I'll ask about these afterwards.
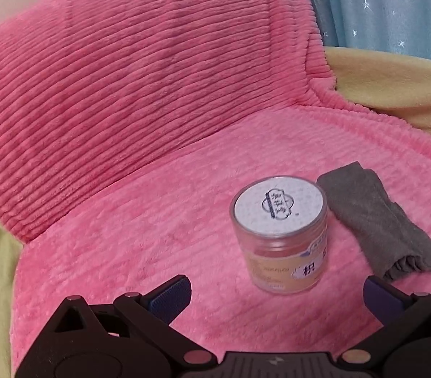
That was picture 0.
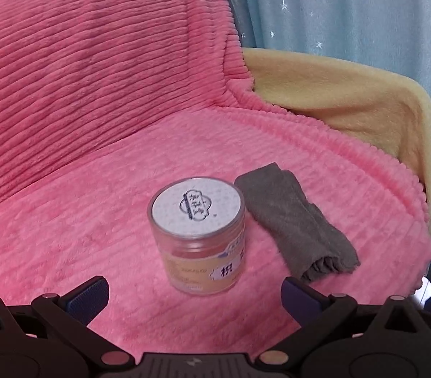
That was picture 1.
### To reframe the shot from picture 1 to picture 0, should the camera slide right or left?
Left

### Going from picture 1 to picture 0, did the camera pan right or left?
Left

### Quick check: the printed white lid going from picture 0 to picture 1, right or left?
Left

